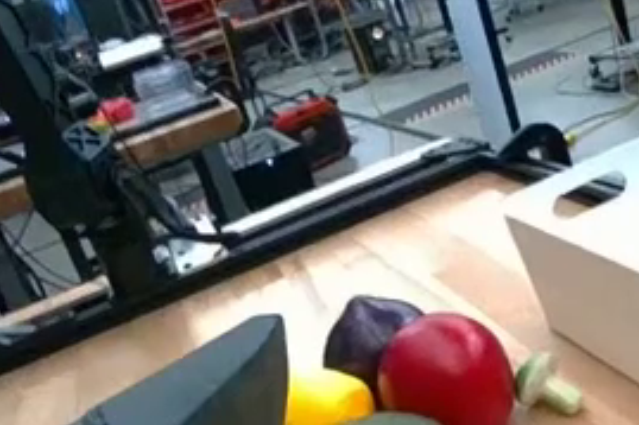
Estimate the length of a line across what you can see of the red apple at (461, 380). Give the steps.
Physical size ≈ 6.9 cm
Opposite edges: (391, 342), (512, 407)
Apparent size = sqrt((512 - 391)^2 + (407 - 342)^2) = 137 px
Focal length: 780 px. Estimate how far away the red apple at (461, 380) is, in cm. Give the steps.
Distance = focal length * physical size / apparent size = 780 * 6.9 / 137 = 39.3 cm
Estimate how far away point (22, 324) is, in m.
0.797
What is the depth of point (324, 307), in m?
0.637
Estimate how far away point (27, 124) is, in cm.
64.6
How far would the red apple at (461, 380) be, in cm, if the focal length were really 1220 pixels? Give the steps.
Distance = focal length * physical size / apparent size = 1220 * 6.9 / 137 = 61.4 cm
